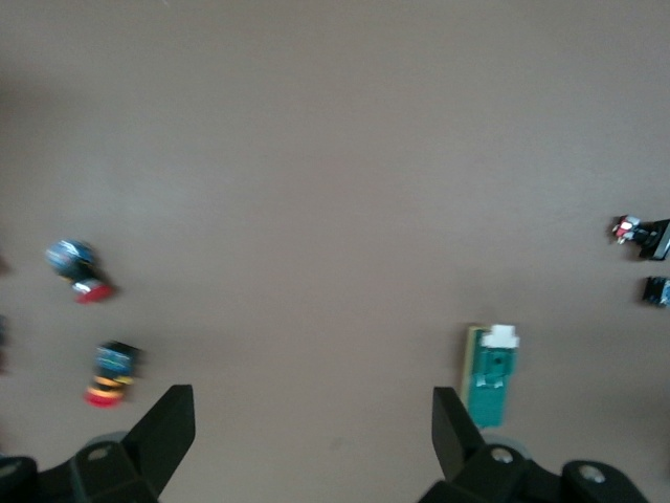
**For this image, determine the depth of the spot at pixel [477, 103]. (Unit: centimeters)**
About 50.8 centimeters from the camera.

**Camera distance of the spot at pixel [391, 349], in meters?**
I'd say 0.525 meters.

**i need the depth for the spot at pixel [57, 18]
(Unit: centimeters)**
Roughly 50.3 centimeters.

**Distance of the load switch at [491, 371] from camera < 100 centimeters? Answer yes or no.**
yes

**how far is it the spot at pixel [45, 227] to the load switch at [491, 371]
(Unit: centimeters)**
They're about 58.6 centimeters apart.

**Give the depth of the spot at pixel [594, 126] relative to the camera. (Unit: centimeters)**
It's about 50.9 centimeters away.

